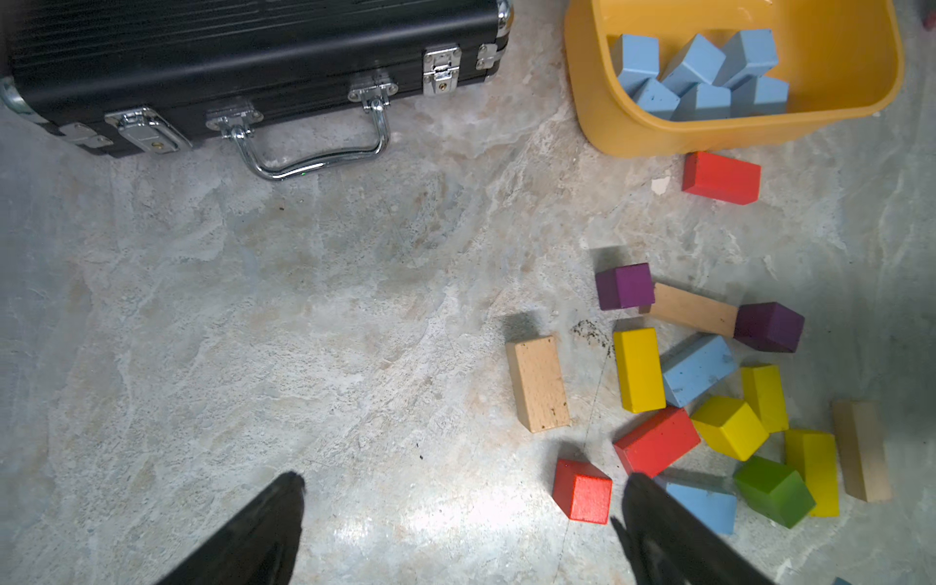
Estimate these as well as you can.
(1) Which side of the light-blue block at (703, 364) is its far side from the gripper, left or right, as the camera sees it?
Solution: right
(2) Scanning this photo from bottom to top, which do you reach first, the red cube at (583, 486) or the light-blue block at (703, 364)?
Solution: the red cube
